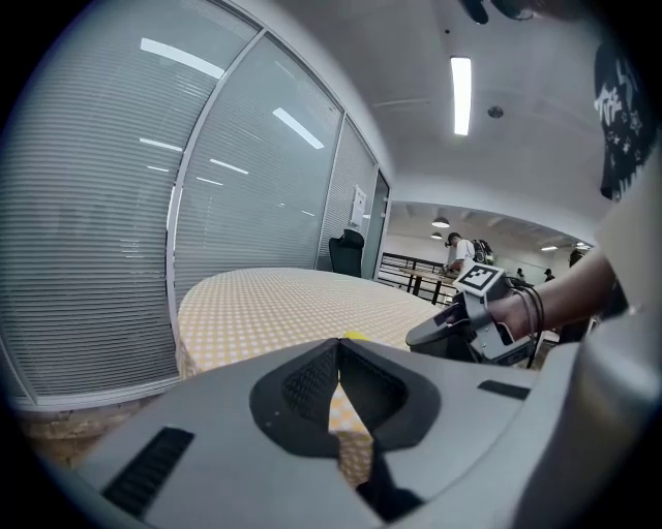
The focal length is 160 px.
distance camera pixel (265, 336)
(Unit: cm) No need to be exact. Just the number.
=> 28
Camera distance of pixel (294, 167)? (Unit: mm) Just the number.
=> 994
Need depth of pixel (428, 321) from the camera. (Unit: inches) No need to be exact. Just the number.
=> 9
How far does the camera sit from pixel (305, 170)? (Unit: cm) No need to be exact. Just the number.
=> 109
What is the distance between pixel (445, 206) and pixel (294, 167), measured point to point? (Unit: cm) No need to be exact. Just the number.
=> 289
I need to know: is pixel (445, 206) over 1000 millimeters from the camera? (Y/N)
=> Y
